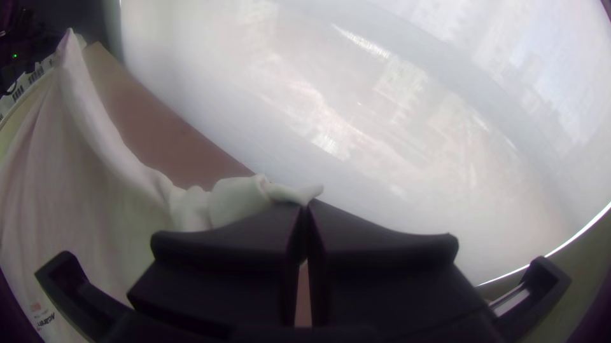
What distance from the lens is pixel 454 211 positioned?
0.367m

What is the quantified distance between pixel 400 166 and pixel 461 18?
0.288 meters

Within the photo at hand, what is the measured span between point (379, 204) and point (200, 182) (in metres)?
0.372

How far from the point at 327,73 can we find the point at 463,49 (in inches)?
9.42

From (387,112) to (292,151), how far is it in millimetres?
241

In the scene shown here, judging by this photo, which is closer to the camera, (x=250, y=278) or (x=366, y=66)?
(x=250, y=278)

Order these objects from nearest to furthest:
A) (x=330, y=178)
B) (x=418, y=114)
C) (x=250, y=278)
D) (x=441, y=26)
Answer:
(x=250, y=278) < (x=441, y=26) < (x=418, y=114) < (x=330, y=178)

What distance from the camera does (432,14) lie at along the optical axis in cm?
25.1

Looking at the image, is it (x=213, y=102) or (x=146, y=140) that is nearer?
(x=146, y=140)

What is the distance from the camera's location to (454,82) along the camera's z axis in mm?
284

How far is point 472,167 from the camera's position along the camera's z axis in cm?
30.4

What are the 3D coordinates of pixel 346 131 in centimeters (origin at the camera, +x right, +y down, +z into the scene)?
(7.6, -2.6, 40.6)

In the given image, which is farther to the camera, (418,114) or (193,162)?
(418,114)

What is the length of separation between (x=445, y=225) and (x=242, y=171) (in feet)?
1.432

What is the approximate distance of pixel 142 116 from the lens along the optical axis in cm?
27.6

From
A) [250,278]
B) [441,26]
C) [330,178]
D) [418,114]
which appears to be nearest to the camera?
[250,278]

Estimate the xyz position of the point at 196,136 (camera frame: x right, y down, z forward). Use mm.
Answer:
(-155, -12, 282)

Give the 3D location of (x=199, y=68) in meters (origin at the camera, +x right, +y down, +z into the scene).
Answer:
(-0.289, -0.209, 0.518)

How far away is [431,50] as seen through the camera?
0.916 ft

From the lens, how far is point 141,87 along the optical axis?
0.314 meters

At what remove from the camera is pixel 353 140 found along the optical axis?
408mm

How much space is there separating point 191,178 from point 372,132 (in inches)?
11.83

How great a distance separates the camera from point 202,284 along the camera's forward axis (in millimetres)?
33
